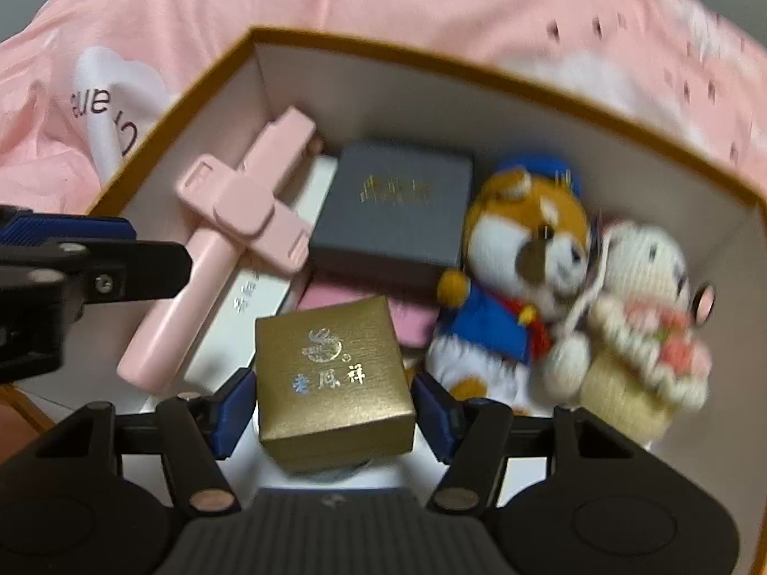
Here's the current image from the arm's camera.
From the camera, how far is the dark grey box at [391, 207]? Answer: About 19.7 centimetres.
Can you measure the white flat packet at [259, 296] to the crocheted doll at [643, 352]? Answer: About 18.2 centimetres.
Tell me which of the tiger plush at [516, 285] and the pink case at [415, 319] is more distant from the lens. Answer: The pink case.
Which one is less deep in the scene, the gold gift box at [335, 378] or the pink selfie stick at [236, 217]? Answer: The gold gift box.
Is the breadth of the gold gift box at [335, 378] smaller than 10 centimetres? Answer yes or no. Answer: Yes.
